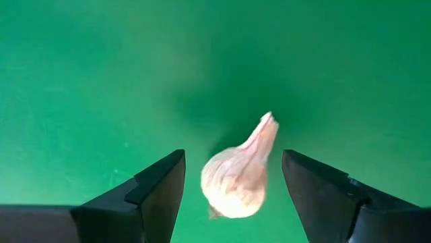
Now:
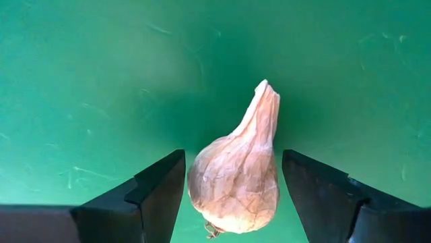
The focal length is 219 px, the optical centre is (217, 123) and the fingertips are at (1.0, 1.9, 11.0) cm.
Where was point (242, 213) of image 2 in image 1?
[238, 203]
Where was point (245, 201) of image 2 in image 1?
[241, 195]
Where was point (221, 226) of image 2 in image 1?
[221, 211]
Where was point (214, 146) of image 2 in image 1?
[226, 153]
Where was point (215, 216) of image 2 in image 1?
[218, 203]
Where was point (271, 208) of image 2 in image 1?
[259, 202]
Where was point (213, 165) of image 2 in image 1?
[223, 167]
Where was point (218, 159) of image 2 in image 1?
[227, 163]
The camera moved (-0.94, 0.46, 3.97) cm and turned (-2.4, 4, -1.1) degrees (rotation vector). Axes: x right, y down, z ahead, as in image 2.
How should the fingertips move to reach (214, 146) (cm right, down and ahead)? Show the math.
Same point in image 1: (226, 153)
Lens distortion: small
Without the rotation = (226, 153) rotated by (2.4, -4, 1.1) degrees = (210, 144)
Disparity in x = 210 − 214 = -4 px, too small to triangulate
Estimated depth ≈ 10.5 cm
Right of the camera = (x − centre x) × depth / focal length = (214 − 217) × 10.5 / 219 = -0.1 cm
Down from the camera = (y − centre y) × depth / focal length = (146 − 123) × 10.5 / 219 = 1.1 cm
Offset = (right, down, depth) − fingertips = (-0.1, 1.1, 10.5) − (1.0, 1.9, 11.0) = (-1.1, -0.8, -0.5) cm
Between the fingers? yes
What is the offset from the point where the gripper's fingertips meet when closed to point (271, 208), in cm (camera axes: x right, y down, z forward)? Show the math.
Same point in image 1: (259, 202)
Lens distortion: small
Without the rotation = (259, 202) rotated by (2.4, -4, 1.1) degrees = (241, 192)
Disparity in x = 241 − 271 = -30 px
Pixels from centre = 241 − 217 = 24 px
Depth = (focal length × move right − pixels from centre × move ahead) / disparity = (219 × (-0.94) − 24 × 3.97) / (-30) = (-205.86 − 95.28) / (-30) = -301.14 / (-30) = 10.0 cm
Right of the camera = (x − centre x) × depth / focal length = (271 − 217) × 10.0 / 219 = 2.5 cm
Down from the camera = (y − centre y) × depth / focal length = (208 − 123) × 10.0 / 219 = 3.9 cm
Offset = (right, down, depth) − fingertips = (2.5, 3.9, 10.0) − (1.0, 1.9, 11.0) = (1.5, 2.0, -1.0) cm
Between the fingers? maybe
